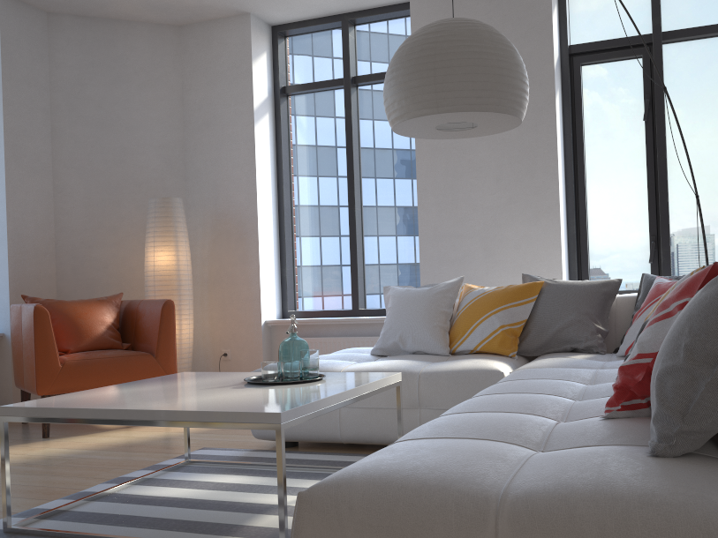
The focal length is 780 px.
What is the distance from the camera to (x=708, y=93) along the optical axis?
5.33 meters

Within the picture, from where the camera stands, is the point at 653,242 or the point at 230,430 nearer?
the point at 230,430

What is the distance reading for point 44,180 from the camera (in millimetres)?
5898

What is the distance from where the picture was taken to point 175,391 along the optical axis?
2.95m

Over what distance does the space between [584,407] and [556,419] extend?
0.45 feet

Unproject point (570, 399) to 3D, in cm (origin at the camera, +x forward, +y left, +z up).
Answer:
(261, -71, -44)

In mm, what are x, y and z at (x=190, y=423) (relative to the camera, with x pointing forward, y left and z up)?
(2419, 520, -479)

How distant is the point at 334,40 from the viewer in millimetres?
6389

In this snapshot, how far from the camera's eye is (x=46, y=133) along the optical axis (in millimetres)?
5941

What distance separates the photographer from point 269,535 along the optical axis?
2.53 m

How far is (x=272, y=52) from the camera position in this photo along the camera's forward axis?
646 centimetres

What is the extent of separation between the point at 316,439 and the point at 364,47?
3565mm

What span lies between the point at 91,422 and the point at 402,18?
4.54 meters

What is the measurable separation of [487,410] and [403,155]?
4055mm

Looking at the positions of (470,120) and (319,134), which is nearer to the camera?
(470,120)

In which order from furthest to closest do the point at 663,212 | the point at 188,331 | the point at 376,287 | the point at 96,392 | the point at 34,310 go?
the point at 376,287
the point at 188,331
the point at 663,212
the point at 34,310
the point at 96,392

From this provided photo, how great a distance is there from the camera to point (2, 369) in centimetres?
555

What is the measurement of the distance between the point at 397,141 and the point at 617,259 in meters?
1.91

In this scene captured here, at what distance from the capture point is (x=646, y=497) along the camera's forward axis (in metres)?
1.33

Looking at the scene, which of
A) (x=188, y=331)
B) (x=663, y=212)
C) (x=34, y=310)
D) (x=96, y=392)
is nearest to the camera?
(x=96, y=392)

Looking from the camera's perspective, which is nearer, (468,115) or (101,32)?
(468,115)

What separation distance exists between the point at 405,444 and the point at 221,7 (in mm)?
4963

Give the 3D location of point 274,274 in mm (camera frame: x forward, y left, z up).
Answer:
(6307, 680, -47)
